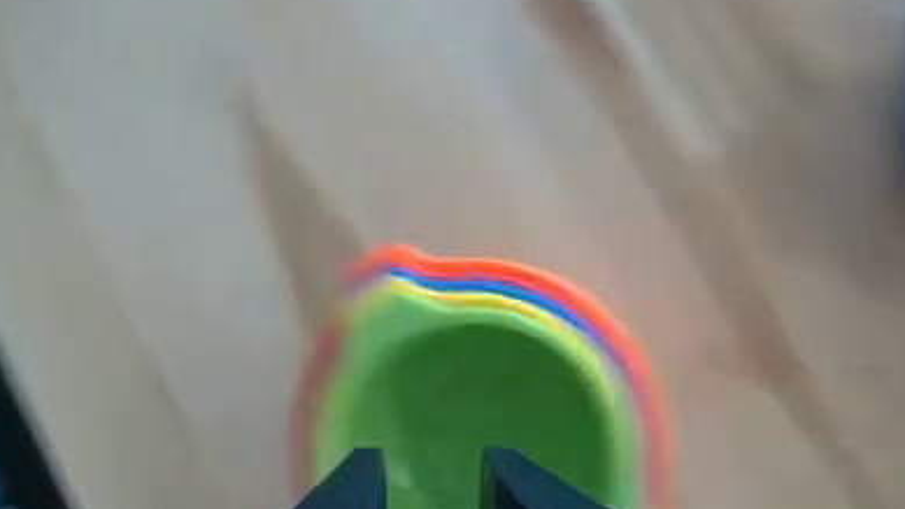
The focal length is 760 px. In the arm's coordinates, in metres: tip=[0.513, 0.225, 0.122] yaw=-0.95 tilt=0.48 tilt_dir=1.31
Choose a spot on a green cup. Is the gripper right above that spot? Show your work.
Green cup: at (459, 440)
Spot straight below the gripper: (505, 432)
Error right in the image ~ -0.010 m
Error up in the image ~ -0.002 m
Image right, in the arm's axes = (cos(yaw), sin(yaw)) = (cos(-0.95), sin(-0.95)) = (0.582, -0.813)
Image up, in the arm's axes = (-sin(yaw), cos(yaw)) = (0.813, 0.582)
Move = error right * image right + error up * image up = -0.010 * (0.582, -0.813) + (-0.002) * (0.813, 0.582) = (-0.007, 0.007) m
New position = tip + move = (0.513, 0.225) + (-0.007, 0.007) = (0.506, 0.232) m
Length of the move = sqrt((-0.007)**2 + 0.007**2) = 0.010 m
Lined up (within 0.02 m)? 0.010 < 0.02, so yes
